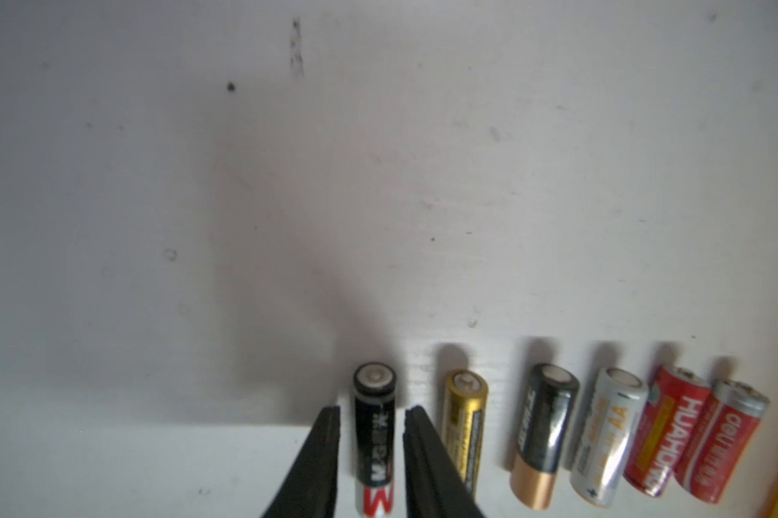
Lateral offset direction of the gold battery near (466,387) relative to the TCP: left or right? right
Compute the distance along the gripper's forward axis from the finger tips to the red battery near (679,391). I need it in cm. Leave out the unit. 1.0
How much left-right adjustment before the fingers are lined up with the red battery near (679,391), in cm? Leave out the unit. Use signs: + is right. +11.0
